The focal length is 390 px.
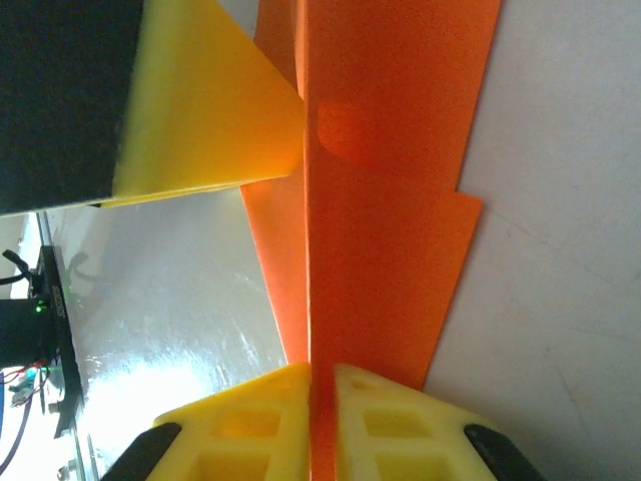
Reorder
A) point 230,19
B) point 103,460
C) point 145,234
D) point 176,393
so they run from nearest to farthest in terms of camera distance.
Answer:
point 230,19
point 176,393
point 145,234
point 103,460

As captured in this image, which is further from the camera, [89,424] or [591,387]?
[89,424]

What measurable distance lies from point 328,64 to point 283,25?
1.39 inches

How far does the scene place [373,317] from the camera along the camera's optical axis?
92mm

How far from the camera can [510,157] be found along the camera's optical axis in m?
0.08

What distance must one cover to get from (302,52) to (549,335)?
0.304 ft

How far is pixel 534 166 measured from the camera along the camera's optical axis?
2.84 inches

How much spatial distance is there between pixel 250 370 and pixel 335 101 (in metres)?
0.09

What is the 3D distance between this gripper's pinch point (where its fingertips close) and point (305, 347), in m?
0.02

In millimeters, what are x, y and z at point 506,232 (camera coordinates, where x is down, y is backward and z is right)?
(-1, -75, 36)

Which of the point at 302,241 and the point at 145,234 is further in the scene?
the point at 145,234

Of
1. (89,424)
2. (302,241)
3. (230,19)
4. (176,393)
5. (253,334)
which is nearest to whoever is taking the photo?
(230,19)

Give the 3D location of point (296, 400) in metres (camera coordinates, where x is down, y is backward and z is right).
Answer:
(0.029, -0.072, -0.004)

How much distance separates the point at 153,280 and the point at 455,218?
171mm

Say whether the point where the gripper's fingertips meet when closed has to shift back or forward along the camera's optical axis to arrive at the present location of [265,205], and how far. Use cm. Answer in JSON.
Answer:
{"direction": "forward", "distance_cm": 3.6}

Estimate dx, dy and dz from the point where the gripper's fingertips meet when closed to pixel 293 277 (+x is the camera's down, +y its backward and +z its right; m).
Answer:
(-0.023, -0.024, -0.009)

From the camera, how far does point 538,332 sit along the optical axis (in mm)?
70

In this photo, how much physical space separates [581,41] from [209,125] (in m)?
0.07

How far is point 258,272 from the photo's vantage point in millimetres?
135

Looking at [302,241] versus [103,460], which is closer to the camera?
[302,241]

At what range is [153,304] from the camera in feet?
0.67

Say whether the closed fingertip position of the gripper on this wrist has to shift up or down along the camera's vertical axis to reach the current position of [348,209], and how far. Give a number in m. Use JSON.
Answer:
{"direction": "up", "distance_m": 0.041}

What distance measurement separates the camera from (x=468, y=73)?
81mm

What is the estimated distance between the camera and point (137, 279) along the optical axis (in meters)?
0.22

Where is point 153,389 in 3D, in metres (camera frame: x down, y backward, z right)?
(0.075, -0.198, -0.083)

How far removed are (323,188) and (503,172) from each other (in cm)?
4.2

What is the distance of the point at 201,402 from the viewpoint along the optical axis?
7.1 centimetres
